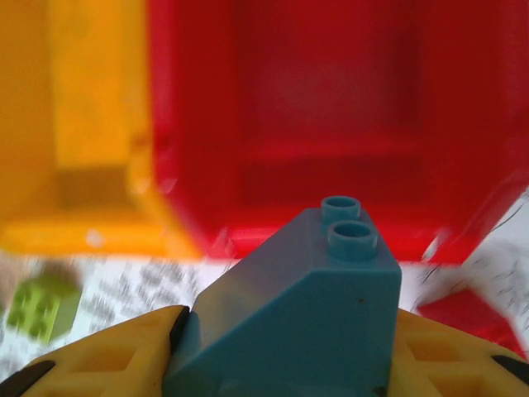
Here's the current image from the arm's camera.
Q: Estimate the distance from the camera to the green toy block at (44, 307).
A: 19.6 centimetres
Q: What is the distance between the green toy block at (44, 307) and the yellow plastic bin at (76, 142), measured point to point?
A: 10.3 centimetres
